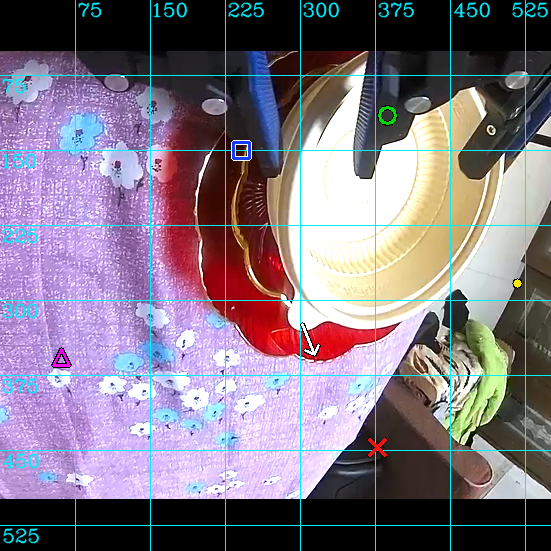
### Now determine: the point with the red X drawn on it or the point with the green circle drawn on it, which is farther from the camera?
The point with the red X drawn on it

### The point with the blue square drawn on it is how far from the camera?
14.7 centimeters

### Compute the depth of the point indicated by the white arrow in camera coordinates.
21.3 centimeters

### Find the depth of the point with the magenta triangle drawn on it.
18.3 centimeters

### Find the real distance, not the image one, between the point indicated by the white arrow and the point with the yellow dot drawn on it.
308.7 centimeters

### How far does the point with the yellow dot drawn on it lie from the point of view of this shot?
243.9 centimeters

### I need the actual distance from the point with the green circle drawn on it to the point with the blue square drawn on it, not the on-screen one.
8.2 centimeters

